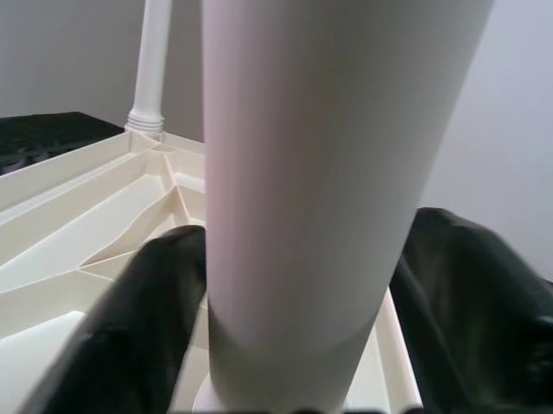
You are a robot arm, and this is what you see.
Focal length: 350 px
Query: Please report the distance between the lens and the white leg seen at [319, 156]. [inches] Round it.
Result: 2 inches
Query: Please report the distance between the lens and pixel [180, 366].
a) 4 inches
b) 3 inches
Result: b
Query: Please report the distance between the lens and pixel [310, 163].
a) 1 inch
b) 2 inches
Result: b
Query: Please report the distance between the lens and pixel [104, 149].
a) 15 inches
b) 29 inches
c) 8 inches
d) 4 inches
Result: a
